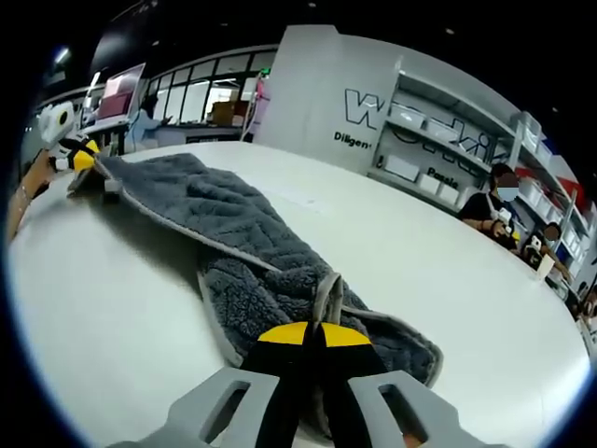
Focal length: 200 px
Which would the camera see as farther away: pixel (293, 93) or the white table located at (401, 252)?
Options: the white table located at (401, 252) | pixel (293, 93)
pixel (293, 93)
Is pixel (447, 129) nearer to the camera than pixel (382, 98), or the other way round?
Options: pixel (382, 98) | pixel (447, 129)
pixel (447, 129)
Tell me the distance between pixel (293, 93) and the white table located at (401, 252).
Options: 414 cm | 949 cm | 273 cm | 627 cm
273 cm
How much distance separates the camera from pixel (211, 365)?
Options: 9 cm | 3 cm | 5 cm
9 cm
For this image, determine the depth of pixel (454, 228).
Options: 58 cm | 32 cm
58 cm
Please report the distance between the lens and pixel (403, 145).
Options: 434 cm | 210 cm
210 cm
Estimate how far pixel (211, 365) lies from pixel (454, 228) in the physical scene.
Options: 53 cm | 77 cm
77 cm
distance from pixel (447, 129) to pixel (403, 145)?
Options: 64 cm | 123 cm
64 cm
